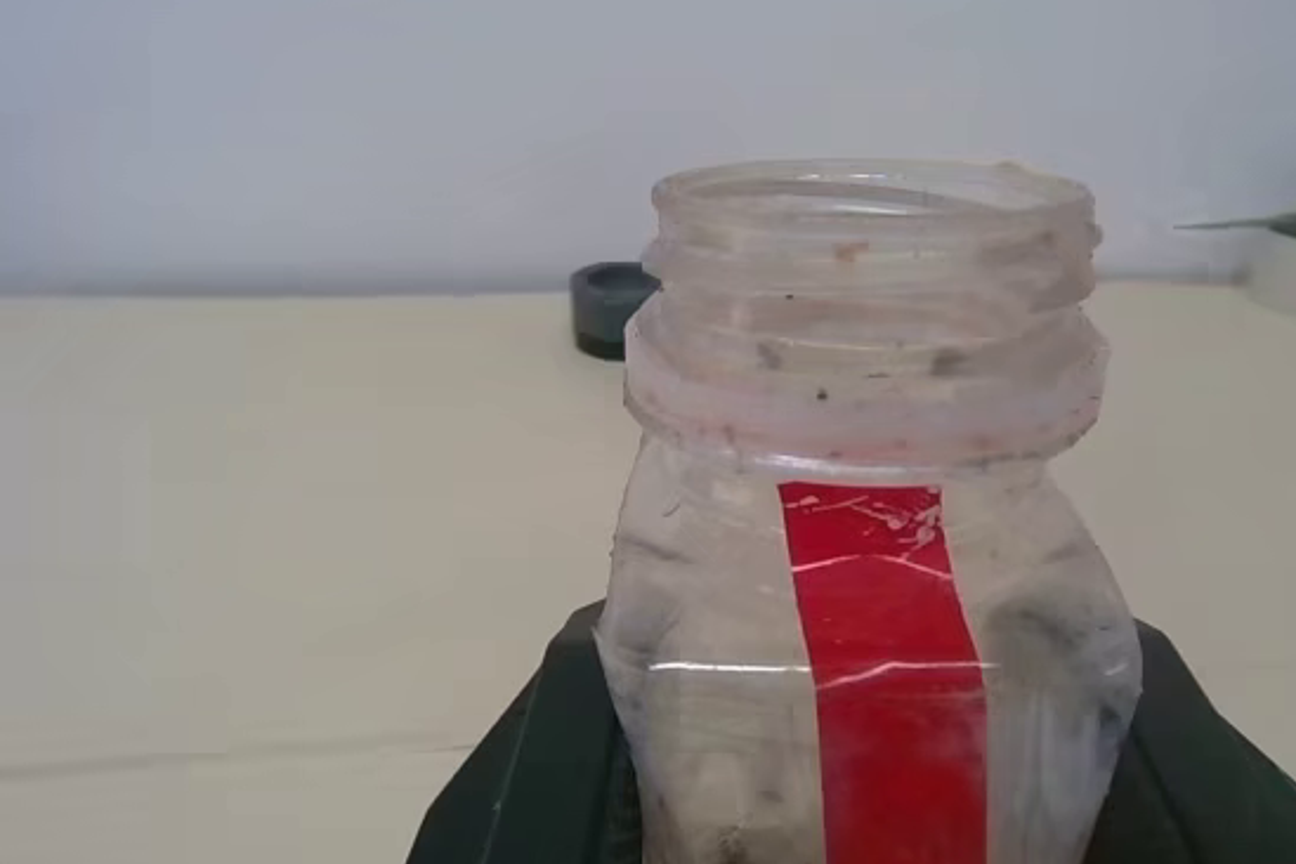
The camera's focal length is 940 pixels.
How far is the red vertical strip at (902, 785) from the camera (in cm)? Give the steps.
Physical size ~ 1.1 cm
Edge pixels: (824, 792), (984, 778)
Size in the image = sqrt((984 - 824)**2 + (792 - 778)**2) = 161 px
Distance from the camera = focal length * physical size / size in the image = 940 * 1.1 / 161 = 6.4 cm
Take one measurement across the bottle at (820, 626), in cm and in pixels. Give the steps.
Physical size ~ 4.1 cm
Edge pixels: (600, 626), (1131, 626)
Size in the image = 1131 - 600 = 531 px
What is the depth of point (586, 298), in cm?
49.4
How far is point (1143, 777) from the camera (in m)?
0.066
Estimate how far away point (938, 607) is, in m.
0.066
